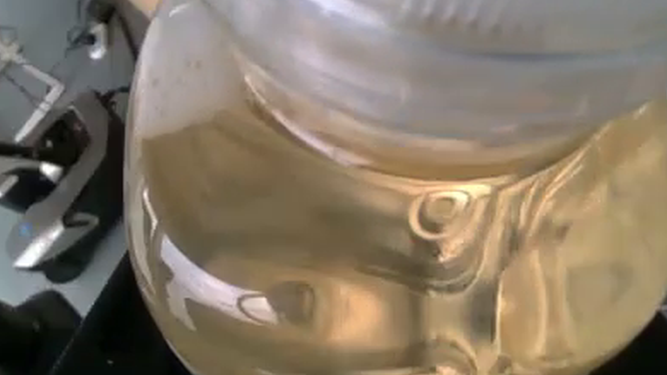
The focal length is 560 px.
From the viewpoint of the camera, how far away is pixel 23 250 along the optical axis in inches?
58.17

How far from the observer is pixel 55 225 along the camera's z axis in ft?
4.867

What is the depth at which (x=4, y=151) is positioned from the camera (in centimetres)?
151.1

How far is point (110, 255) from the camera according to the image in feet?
5.115

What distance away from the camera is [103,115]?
158.3cm
